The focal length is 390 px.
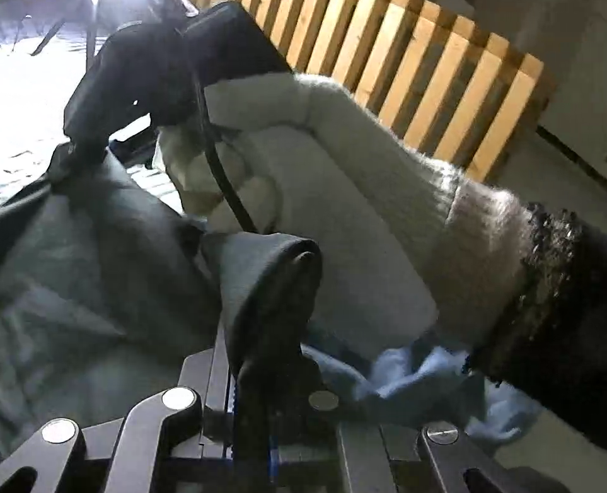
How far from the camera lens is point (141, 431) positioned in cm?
6.5

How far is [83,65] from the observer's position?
53.6 centimetres

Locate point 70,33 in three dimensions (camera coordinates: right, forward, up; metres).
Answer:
(-0.503, 0.644, 0.472)

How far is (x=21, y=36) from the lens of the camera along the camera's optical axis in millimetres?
576

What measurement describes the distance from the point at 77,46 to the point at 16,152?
422 millimetres

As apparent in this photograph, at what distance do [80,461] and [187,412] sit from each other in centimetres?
2.5

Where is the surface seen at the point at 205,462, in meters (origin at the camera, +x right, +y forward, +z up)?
(-0.018, 0.067, -0.044)

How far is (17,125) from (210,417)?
471 millimetres

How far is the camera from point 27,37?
57.9 centimetres

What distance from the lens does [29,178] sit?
0.310 meters

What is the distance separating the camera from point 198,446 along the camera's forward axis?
70 mm

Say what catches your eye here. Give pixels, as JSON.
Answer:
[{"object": "wooden slat rail", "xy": [374, 41]}, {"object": "pale fuzzy sleeve", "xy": [406, 168]}]

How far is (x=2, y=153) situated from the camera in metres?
0.317

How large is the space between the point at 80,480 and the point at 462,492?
0.224 ft

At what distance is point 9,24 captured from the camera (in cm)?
61.8
